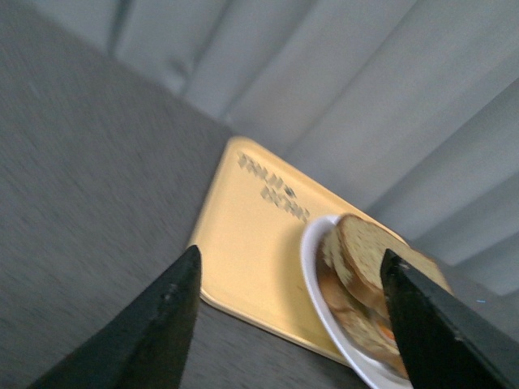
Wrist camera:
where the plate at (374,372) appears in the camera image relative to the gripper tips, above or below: below
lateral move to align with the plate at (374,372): 82 mm right
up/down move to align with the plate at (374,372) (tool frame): 182 mm down
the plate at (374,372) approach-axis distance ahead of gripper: 75 mm
